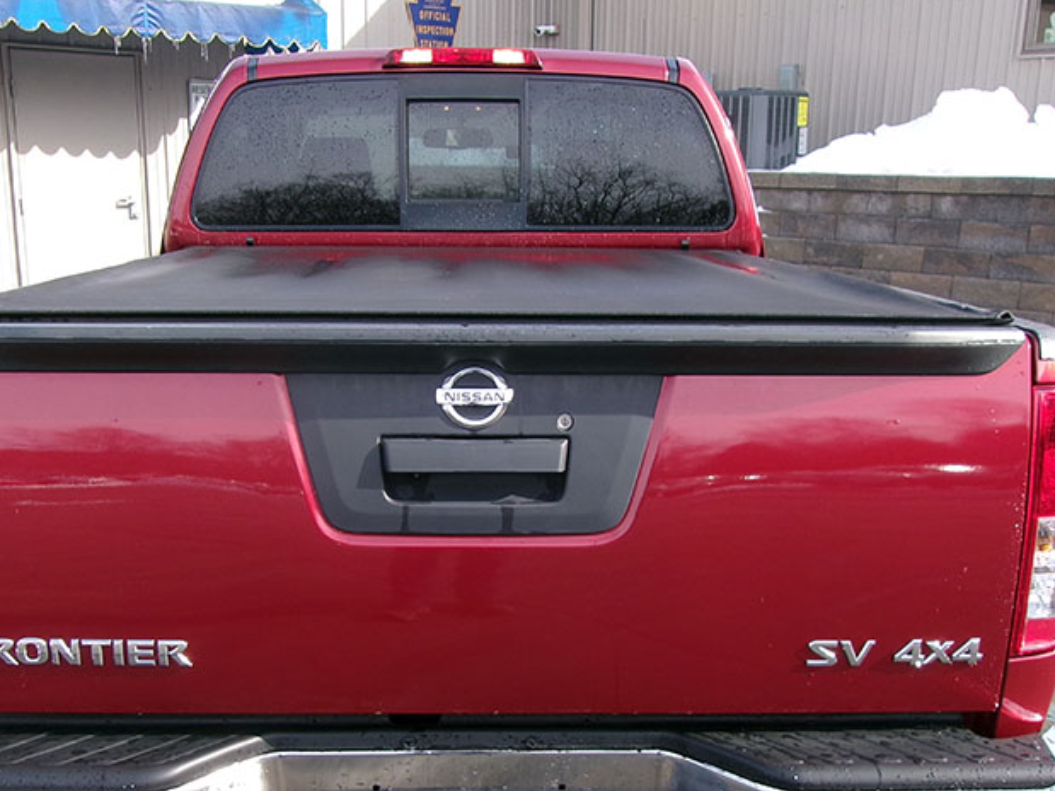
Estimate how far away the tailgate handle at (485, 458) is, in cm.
188.6
